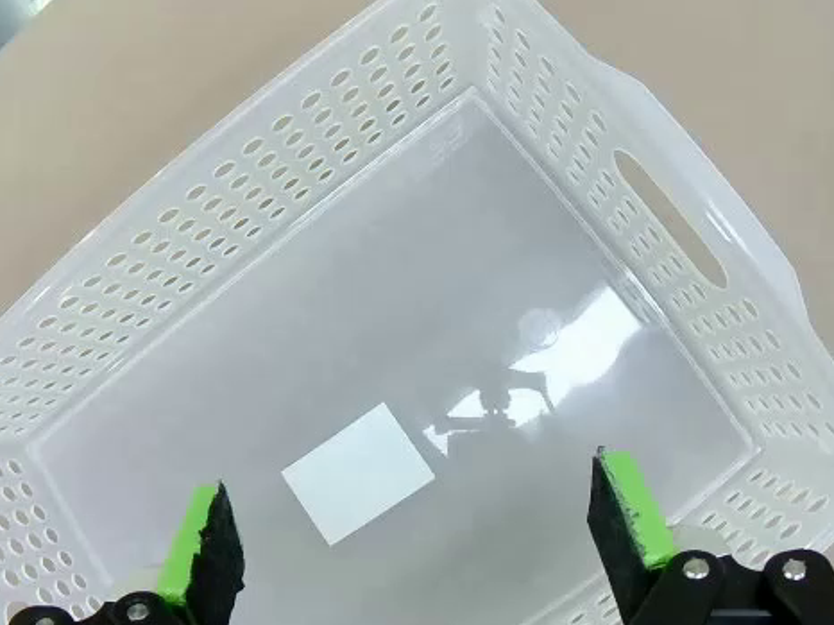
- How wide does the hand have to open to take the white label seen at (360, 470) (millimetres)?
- 52 millimetres
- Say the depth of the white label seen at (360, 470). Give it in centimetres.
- 25.5 centimetres
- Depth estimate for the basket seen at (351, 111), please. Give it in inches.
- 9.5 inches
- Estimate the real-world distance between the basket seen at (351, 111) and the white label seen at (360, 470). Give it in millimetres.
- 141 millimetres
